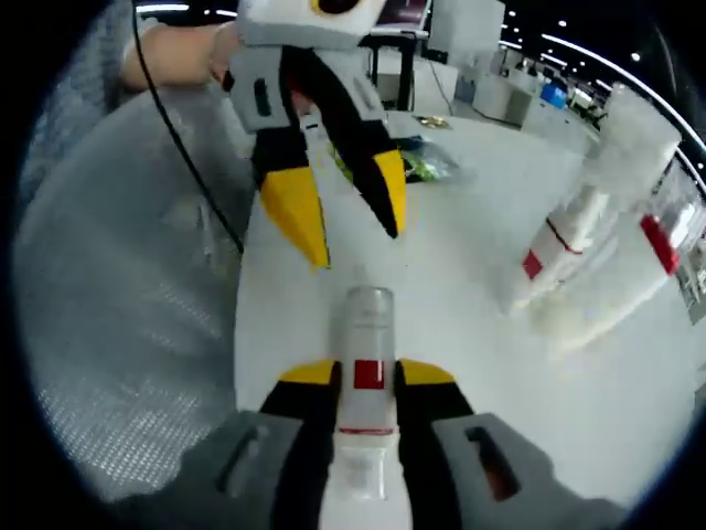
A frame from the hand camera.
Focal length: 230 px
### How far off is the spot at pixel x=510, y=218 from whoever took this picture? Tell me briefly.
The camera is separated from the spot at pixel x=510, y=218 by 8.7 in.

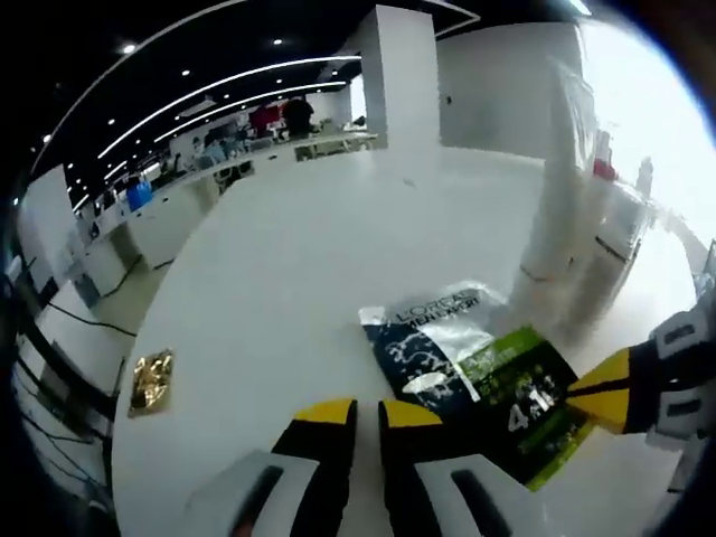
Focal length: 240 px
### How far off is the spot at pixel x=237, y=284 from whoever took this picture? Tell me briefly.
The camera is separated from the spot at pixel x=237, y=284 by 8.7 in.

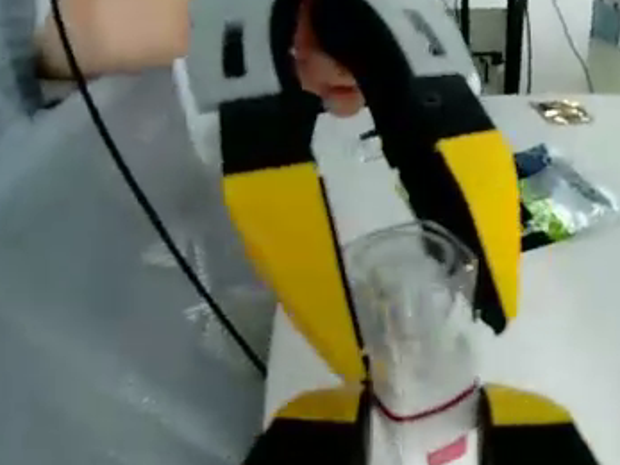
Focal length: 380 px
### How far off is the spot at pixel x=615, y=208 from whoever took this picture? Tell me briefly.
The camera is separated from the spot at pixel x=615, y=208 by 8.5 in.

